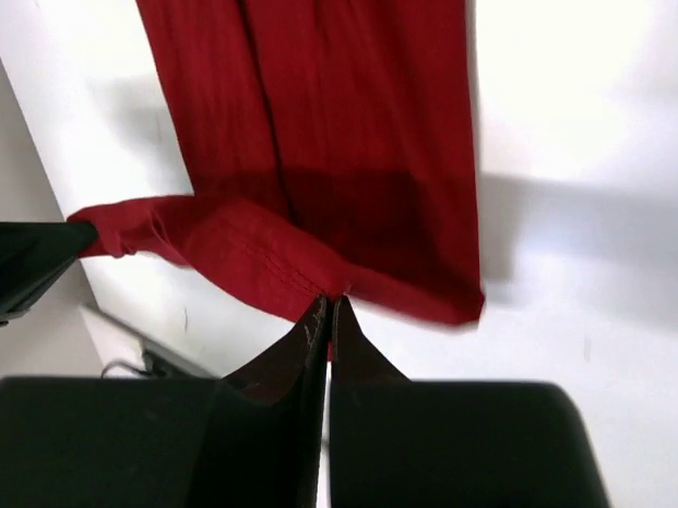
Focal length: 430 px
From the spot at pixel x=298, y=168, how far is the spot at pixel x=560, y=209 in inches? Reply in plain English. That's roughly 6.3 inches.
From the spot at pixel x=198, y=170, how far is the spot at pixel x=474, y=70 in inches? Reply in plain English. That's roughly 9.4 inches.
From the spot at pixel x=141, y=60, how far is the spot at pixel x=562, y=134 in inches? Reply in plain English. That's roughly 13.3 inches.
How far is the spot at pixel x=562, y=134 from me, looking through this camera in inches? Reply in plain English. It's about 7.5 inches away.
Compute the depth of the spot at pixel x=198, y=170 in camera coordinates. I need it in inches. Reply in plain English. Estimated at 14.1 inches.
